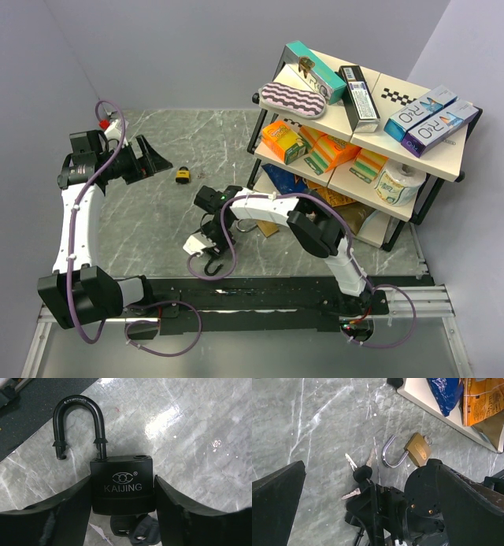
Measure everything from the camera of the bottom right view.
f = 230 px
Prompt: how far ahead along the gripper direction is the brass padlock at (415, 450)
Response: 22.6 cm

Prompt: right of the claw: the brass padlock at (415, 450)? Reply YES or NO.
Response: YES

